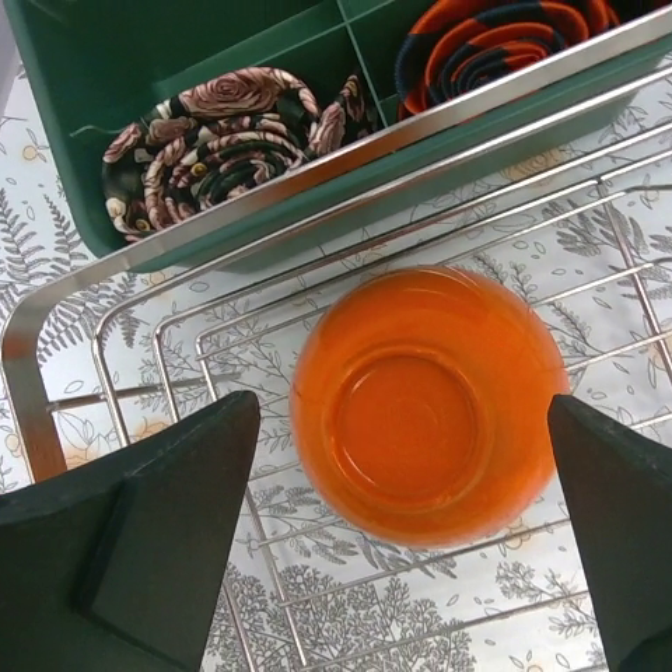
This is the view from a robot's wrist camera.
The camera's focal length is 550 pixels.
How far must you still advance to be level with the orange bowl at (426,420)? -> Around 1.1 cm to go.
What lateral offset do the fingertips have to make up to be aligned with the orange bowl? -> 0.7 cm to the right.
